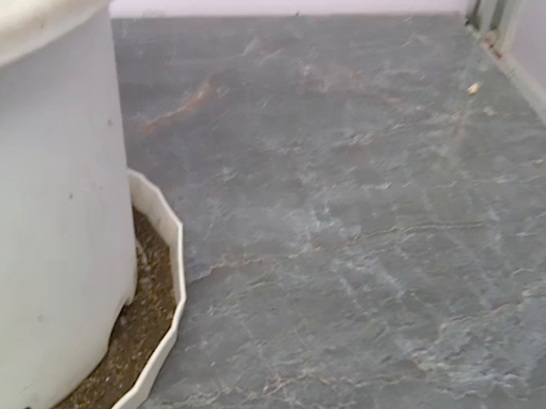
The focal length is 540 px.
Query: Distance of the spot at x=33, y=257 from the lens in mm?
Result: ~146 millimetres
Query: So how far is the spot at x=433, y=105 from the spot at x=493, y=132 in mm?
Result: ~42 millimetres
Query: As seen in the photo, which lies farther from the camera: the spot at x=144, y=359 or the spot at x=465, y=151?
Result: the spot at x=465, y=151
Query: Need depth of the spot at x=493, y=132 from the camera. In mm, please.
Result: ~340 millimetres
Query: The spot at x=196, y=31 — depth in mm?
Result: ~415 millimetres
